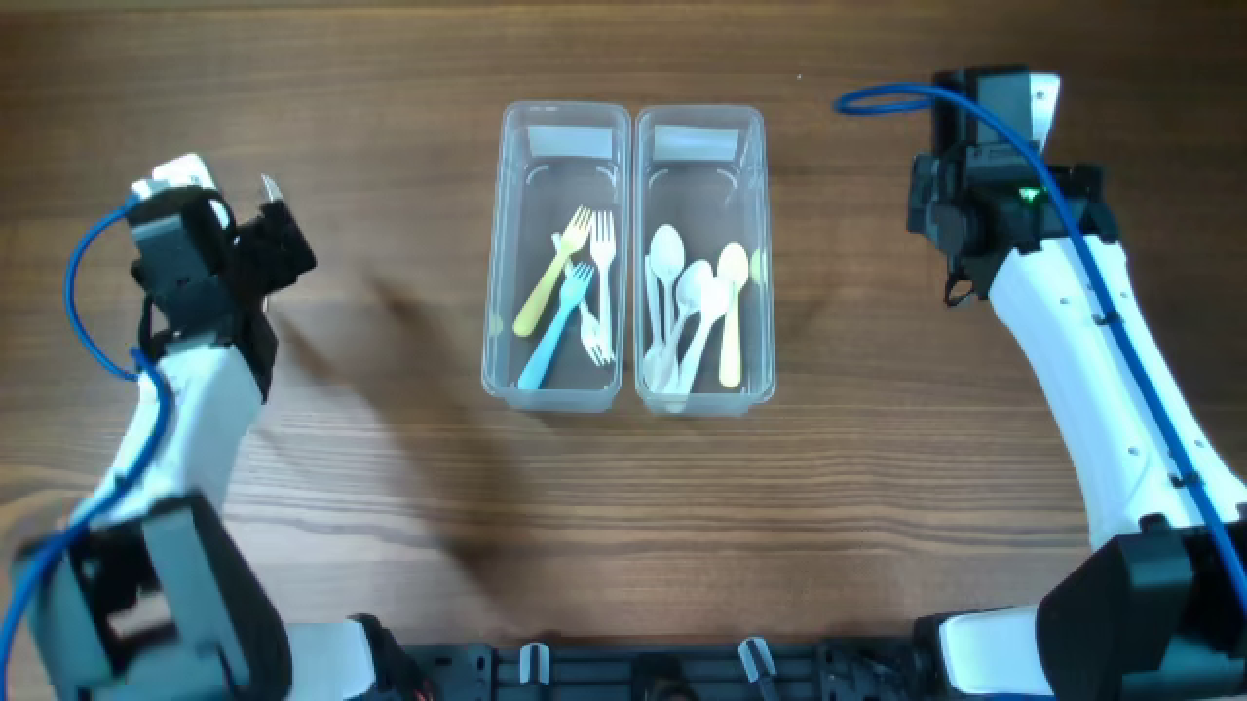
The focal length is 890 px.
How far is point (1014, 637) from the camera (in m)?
0.57
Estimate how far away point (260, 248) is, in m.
0.77
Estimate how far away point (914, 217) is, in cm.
75.4
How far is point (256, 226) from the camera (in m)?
0.76
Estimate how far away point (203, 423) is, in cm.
52.8
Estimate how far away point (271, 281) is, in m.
0.79
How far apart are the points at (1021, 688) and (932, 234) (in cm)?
30.6
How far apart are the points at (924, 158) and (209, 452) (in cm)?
57.7
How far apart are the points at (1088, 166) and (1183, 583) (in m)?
0.38
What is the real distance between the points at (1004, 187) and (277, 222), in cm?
59.4
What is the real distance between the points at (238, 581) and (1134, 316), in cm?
49.5
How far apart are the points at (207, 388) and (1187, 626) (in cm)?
56.5
